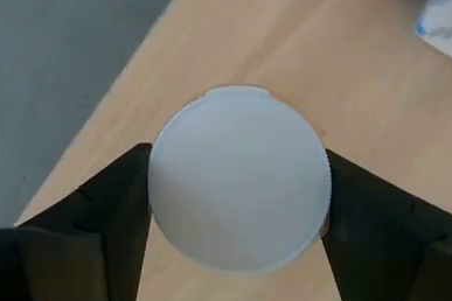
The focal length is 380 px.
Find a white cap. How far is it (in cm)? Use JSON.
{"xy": [241, 170], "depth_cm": 9.1}
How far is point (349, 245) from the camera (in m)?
0.085
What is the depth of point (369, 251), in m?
0.078
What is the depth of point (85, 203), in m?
0.070
